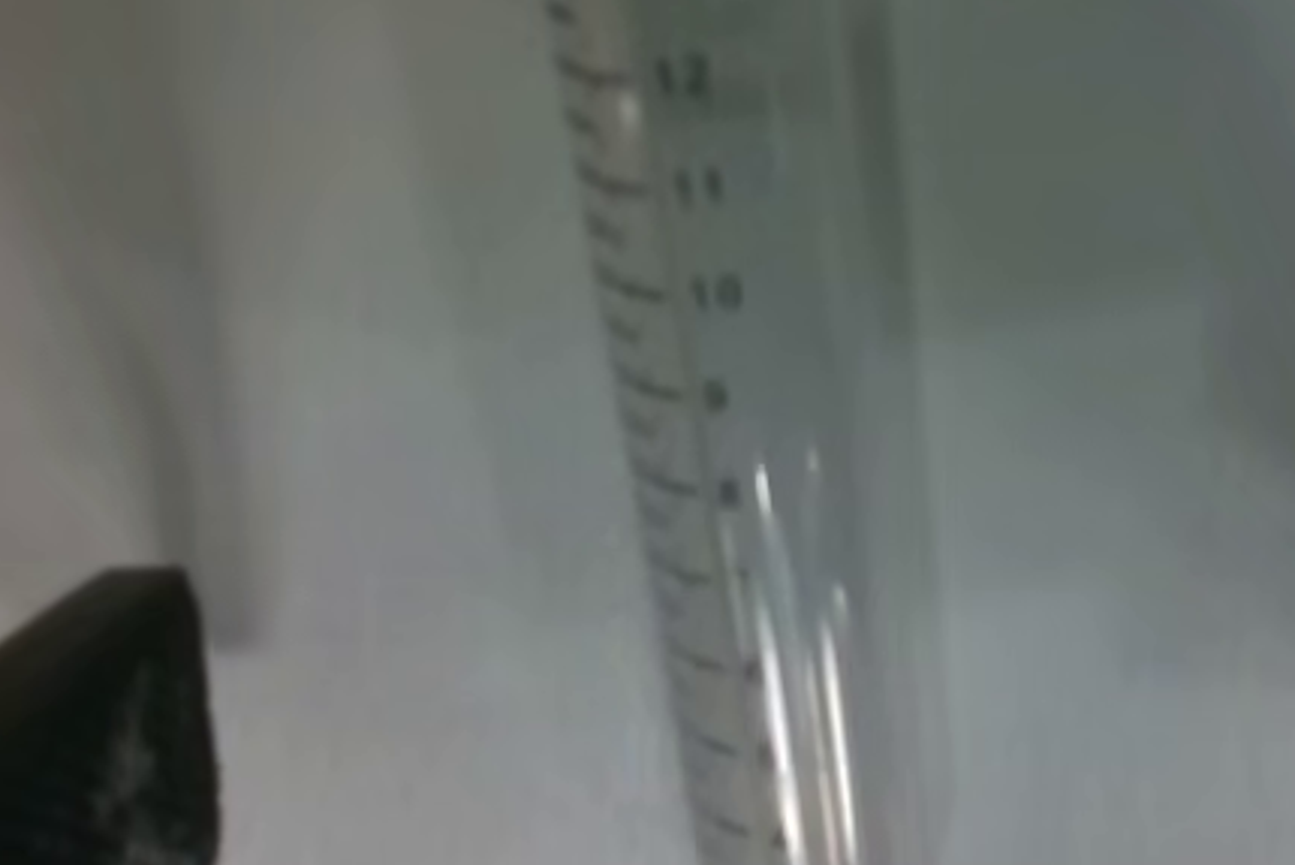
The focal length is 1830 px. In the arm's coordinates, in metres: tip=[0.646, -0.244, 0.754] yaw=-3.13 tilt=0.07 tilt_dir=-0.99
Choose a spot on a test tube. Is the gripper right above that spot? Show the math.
Test tube: at (736, 408)
Where the gripper would land: (835, 626)
Error right in the image ≈ -0.007 m
Error up in the image ≈ 0.016 m
Image right, in the arm's axes = (cos(yaw), sin(yaw)) = (cos(-3.13), sin(-3.13)) = (-1.000, -0.012)
Image up, in the arm's axes = (-sin(yaw), cos(yaw)) = (0.012, -1.000)
Move = error right × image right + error up × image up = -0.007 × (-1.000, -0.012) + 0.016 × (0.012, -1.000) = (0.007, -0.016) m
Goal = tip + move = (0.646, -0.244) + (0.007, -0.016) = (0.653, -0.260) m
Length of the move = √(0.007² + (-0.016)²) = 0.017 m
Lined up (within 0.02 m)? 0.017 < 0.02, so yes
